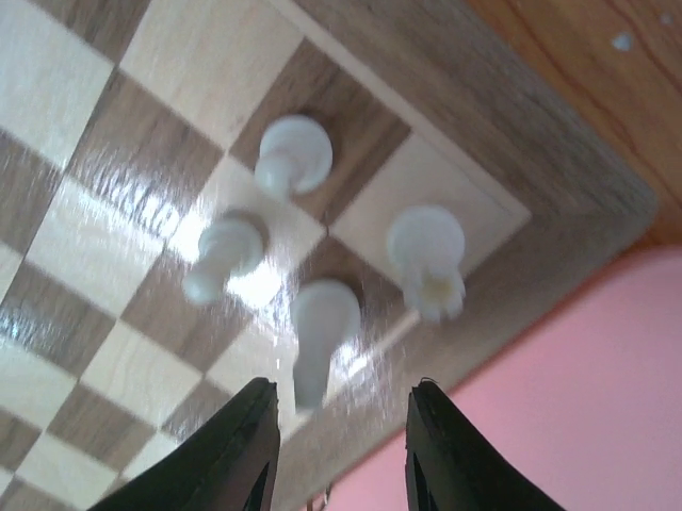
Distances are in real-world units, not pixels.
straight-line distance the spot at (584,65) to the spot at (313,368)	9.8 centimeters
closest between the spot at (343,391) and the spot at (253,25)	The spot at (253,25)
direct distance the spot at (22,213)–the spot at (175,184)	4.4 centimeters
estimated 3D distance, the spot at (343,391) to the spot at (253,25)	9.6 centimeters
nearer of the spot at (313,368) and the spot at (22,213)	The spot at (313,368)
